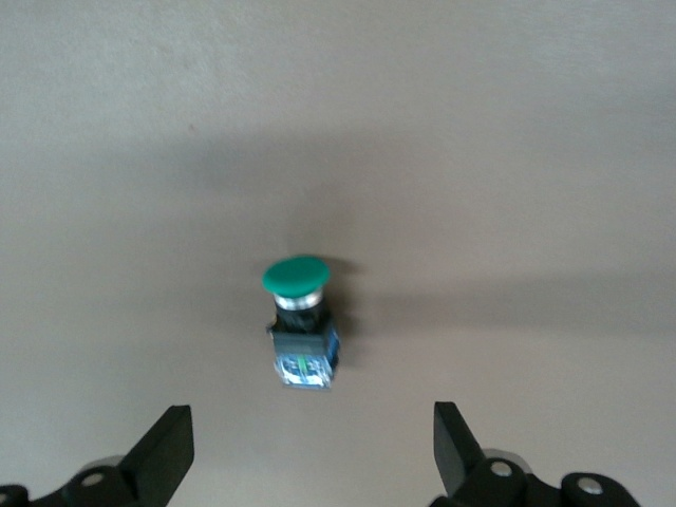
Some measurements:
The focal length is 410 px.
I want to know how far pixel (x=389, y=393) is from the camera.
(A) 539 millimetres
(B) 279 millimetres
(B)
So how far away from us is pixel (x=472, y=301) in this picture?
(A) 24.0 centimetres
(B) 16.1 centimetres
(A)
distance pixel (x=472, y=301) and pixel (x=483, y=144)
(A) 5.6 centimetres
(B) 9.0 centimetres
(B)
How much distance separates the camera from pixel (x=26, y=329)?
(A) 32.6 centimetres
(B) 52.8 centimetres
(A)
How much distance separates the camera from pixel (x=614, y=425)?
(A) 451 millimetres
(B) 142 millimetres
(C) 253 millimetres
(C)
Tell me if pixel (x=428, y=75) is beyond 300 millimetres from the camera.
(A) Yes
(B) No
(B)
